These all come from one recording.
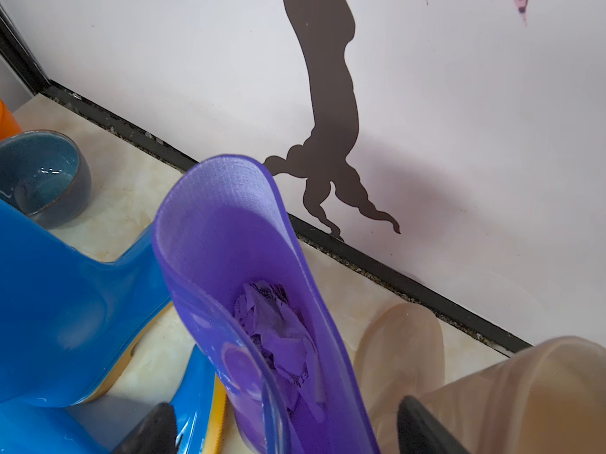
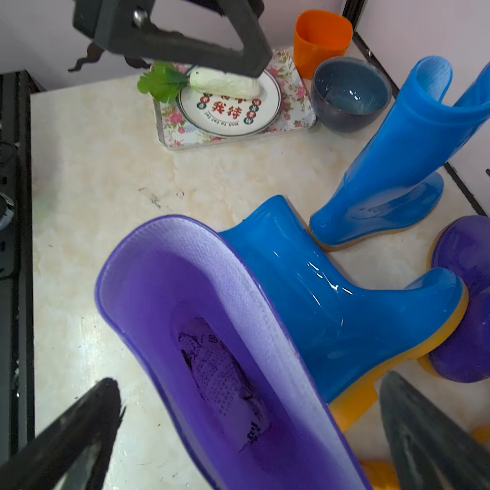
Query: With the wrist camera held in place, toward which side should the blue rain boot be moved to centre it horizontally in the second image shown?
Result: Left.
